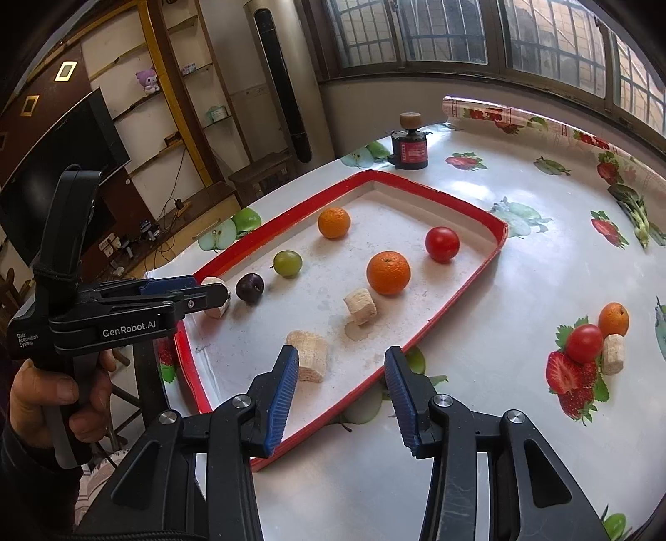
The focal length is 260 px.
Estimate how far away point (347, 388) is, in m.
0.169
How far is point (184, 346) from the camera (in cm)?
19.6
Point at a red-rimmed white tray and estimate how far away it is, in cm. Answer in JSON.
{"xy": [391, 211], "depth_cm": 29.5}
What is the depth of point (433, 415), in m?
0.073
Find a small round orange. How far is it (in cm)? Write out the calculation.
Position in the image: (389, 273)
Edges: (366, 272), (410, 272)
Size in the image = 410 - 366 = 44 px
Physical size ≈ 3.5 cm
Depth = focal length * physical size / size in the image = 260 * 3.5 / 44 = 20.7 cm
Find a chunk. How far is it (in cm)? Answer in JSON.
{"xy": [313, 348], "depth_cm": 17.1}
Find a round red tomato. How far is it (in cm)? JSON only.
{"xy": [442, 243], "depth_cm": 21.1}
